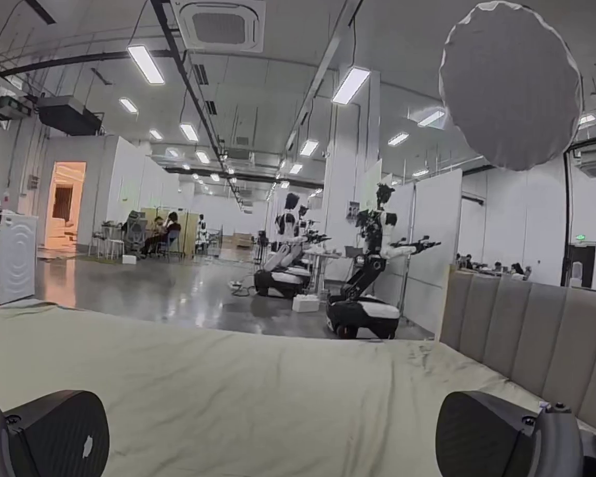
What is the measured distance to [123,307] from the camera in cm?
269.3

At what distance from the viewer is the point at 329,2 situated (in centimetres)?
439.9

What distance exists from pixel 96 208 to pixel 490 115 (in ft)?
25.791

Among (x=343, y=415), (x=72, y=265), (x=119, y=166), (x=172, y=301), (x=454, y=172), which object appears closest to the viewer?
(x=343, y=415)

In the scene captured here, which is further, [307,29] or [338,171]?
[338,171]

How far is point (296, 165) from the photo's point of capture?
8.738 meters

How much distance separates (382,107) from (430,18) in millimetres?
3749

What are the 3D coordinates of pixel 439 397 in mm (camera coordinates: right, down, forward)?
(415, 442, 707)

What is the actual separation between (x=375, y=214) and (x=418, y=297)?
126.4cm

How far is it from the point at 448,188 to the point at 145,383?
3176 millimetres

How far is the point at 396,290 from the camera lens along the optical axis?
3.878m

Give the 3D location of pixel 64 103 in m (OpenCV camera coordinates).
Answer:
(-4.976, -3.084, 4.664)

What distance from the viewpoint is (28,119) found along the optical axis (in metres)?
5.096

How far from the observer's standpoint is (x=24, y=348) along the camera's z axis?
55.4cm

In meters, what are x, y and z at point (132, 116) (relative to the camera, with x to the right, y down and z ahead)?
(-5.161, -3.974, 7.929)

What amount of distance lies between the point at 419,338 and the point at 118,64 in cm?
901.4

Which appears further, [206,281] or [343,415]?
[206,281]

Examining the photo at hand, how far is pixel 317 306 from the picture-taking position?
369.3cm

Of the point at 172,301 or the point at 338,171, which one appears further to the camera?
the point at 338,171

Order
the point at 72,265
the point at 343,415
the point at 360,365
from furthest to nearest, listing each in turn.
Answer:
the point at 72,265 → the point at 360,365 → the point at 343,415

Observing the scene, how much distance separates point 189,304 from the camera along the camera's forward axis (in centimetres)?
334.1

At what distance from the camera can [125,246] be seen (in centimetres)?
601.3

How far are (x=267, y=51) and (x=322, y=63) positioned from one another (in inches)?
77.77
